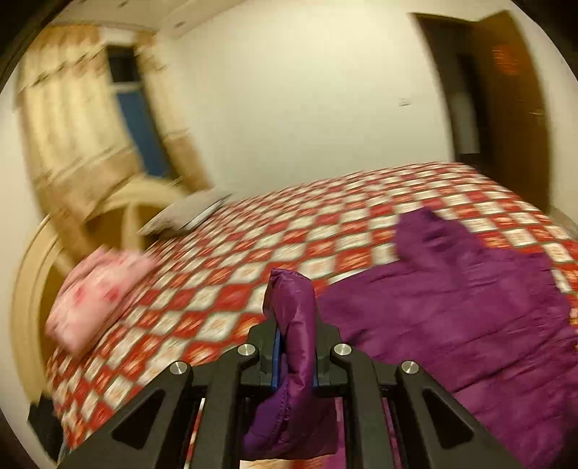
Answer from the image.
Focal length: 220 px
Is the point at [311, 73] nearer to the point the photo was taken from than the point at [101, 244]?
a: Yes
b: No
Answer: b: No
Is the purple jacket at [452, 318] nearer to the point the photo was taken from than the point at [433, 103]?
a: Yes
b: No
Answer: a: Yes
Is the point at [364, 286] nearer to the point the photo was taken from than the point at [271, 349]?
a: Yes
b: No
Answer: b: No
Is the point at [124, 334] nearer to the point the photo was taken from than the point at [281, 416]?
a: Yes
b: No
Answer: b: No
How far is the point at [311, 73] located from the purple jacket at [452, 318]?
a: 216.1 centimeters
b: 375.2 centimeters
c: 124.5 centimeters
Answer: a: 216.1 centimeters
